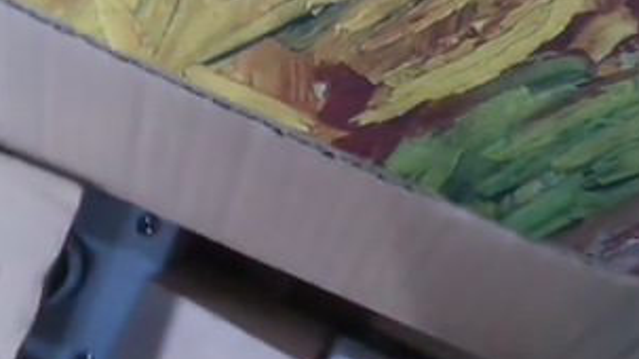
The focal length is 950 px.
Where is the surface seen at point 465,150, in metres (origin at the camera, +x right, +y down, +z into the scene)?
(0.060, -0.012, 0.394)

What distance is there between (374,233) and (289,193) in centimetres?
2.3

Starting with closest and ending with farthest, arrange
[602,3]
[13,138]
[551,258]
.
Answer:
[551,258] < [13,138] < [602,3]

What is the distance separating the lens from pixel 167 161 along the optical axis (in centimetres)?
23.8

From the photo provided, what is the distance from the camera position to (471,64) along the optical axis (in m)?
0.394

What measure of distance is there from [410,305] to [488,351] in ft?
0.081

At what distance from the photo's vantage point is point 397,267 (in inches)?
9.36

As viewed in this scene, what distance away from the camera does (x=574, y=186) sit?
39.3cm

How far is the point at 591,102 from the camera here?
39.2cm

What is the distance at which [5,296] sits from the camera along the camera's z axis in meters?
0.260

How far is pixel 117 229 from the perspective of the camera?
1.047 ft

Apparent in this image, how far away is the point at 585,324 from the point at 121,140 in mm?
123

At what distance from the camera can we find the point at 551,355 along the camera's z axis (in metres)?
0.244

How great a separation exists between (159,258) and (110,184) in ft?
0.229

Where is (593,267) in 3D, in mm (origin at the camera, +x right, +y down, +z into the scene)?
(63, 20, 216)

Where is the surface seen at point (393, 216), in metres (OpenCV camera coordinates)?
(0.017, 0.009, 0.224)

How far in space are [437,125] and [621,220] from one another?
86 mm

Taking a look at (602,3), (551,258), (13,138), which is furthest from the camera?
(602,3)

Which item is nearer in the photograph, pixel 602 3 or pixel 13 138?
pixel 13 138

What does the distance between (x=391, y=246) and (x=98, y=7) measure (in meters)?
0.214

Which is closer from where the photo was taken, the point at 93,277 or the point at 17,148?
the point at 17,148

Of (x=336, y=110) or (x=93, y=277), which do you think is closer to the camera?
(x=93, y=277)

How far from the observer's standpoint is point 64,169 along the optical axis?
0.258 meters
